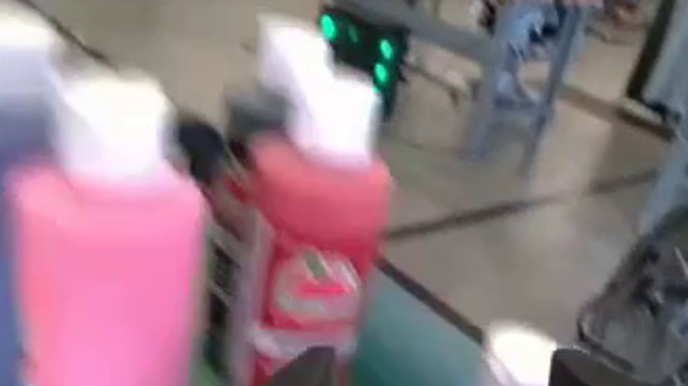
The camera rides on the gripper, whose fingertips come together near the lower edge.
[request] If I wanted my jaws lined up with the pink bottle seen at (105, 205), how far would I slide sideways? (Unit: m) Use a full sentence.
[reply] The TCP must translate sideways to align with the pink bottle seen at (105, 205), by 0.082 meters left.
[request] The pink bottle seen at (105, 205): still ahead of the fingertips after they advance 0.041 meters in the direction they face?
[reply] Yes
